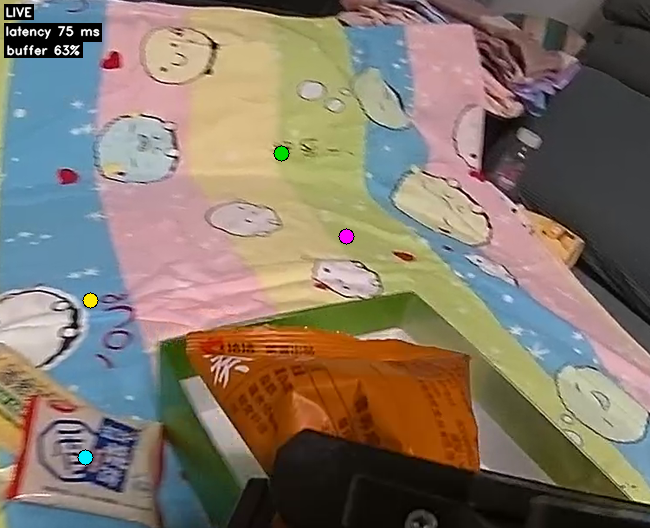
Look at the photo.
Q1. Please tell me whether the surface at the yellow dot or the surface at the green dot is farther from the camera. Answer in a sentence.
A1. It's the surface at the green dot.

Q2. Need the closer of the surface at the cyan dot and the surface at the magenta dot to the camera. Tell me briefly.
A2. The surface at the cyan dot, I think.

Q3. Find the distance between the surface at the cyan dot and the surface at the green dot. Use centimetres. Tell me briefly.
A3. About 51.6 cm apart.

